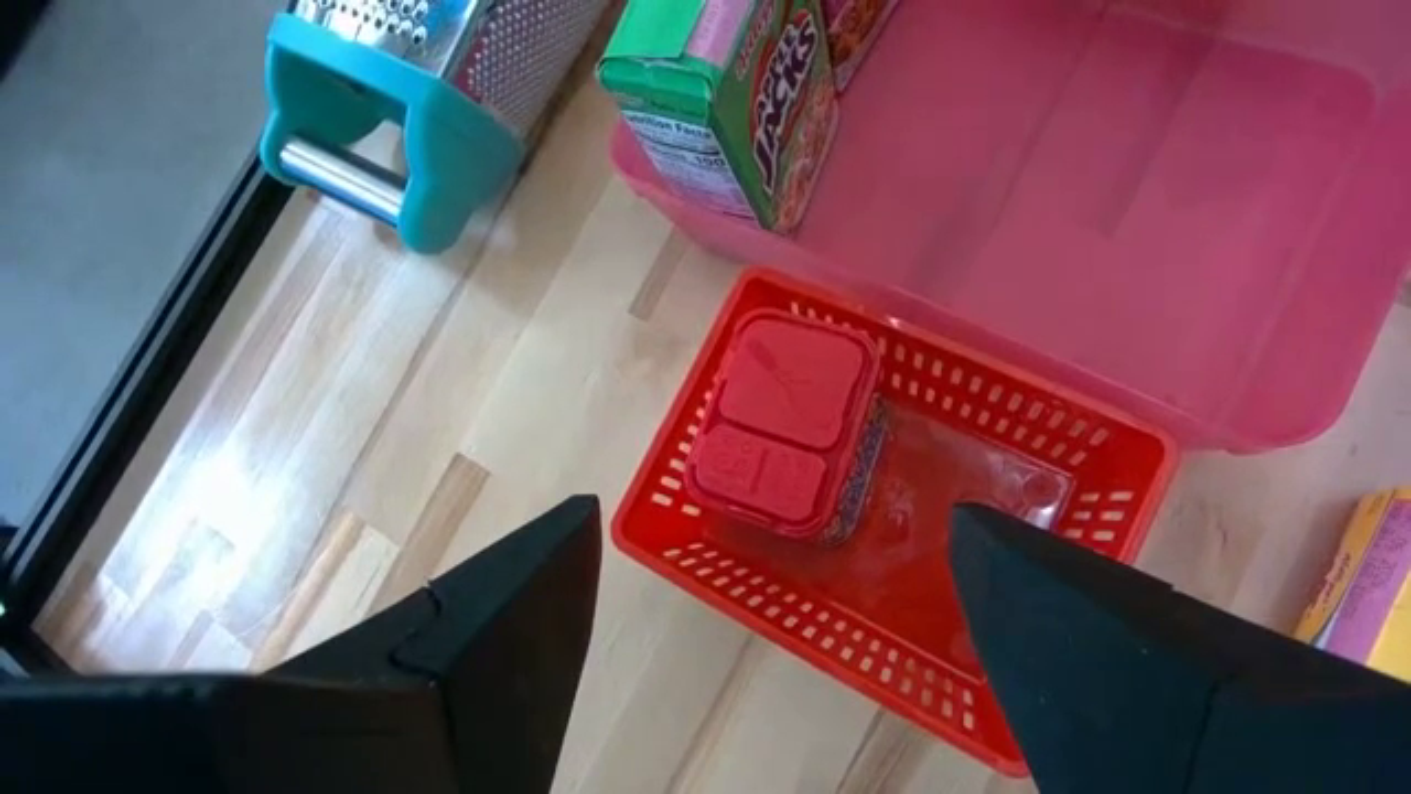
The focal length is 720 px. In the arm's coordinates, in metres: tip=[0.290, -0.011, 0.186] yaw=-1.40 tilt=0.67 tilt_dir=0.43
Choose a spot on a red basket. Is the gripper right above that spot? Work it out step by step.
Red basket: pixel (1037, 477)
Spot straight below the gripper: (830, 585)
Offset right in the image ≈ 0.080 m
Offset up in the image ≈ 0.038 m
Image right, in the arm's axes = (cos(yaw), sin(yaw)) = (cos(-1.40), sin(-1.40)) = (0.170, -0.985)
Image up, in the arm's axes = (-sin(yaw), cos(yaw)) = (0.985, 0.170)
Move = offset right × image right + offset up × image up = 0.080 × (0.170, -0.985) + 0.038 × (0.985, 0.170) = (0.051, -0.072) m
Target = tip + move = (0.290, -0.011) + (0.051, -0.072) = (0.341, -0.083) m
Distance to move = √(0.051² + (-0.072)²) = 0.088 m
Lined up (within 0.02 m)? 0.088 ≥ 0.02, so no
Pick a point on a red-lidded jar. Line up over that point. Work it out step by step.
Red-lidded jar: pixel (777, 424)
Spot straight below the gripper: (830, 585)
Offset right in the image ≈ -0.010 m
Offset up in the image ≈ 0.043 m
Image right, in the arm's axes = (cos(yaw), sin(yaw)) = (cos(-1.40), sin(-1.40)) = (0.170, -0.985)
Image up, in the arm's axes = (-sin(yaw), cos(yaw)) = (0.985, 0.170)
Move = offset right × image right + offset up × image up = -0.010 × (0.170, -0.985) + 0.043 × (0.985, 0.170) = (0.041, 0.017) m
Target = tip + move = (0.290, -0.011) + (0.041, 0.017) = (0.331, 0.006) m
Distance to move = √(0.041² + 0.017²) = 0.044 m
Lined up before the move (within 0.02 m)? 0.044 ≥ 0.02, so no
